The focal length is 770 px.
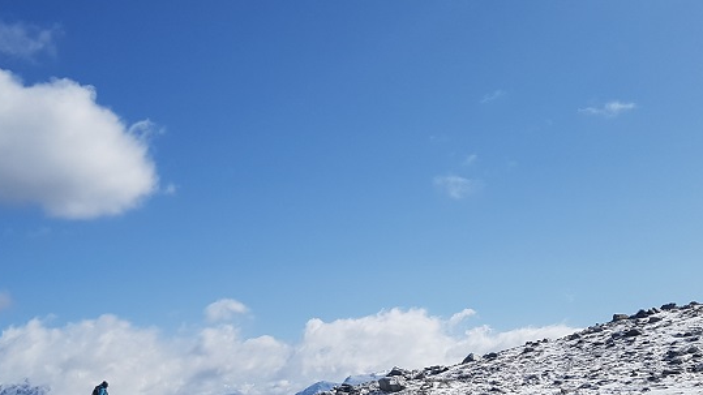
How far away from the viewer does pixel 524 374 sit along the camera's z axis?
39.3 metres

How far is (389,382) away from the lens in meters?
38.6

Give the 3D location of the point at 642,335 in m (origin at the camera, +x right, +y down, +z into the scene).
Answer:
(15.34, 7.45, 43.21)

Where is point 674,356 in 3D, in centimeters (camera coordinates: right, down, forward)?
(1471, 738, 3740)

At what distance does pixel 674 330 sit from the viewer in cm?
4327

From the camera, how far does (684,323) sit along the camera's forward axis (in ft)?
146

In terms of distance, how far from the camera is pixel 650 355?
38577mm

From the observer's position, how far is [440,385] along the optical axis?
3836 centimetres

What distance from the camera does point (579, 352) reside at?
42.2 m

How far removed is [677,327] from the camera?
144 ft

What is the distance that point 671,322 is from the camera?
4539 cm
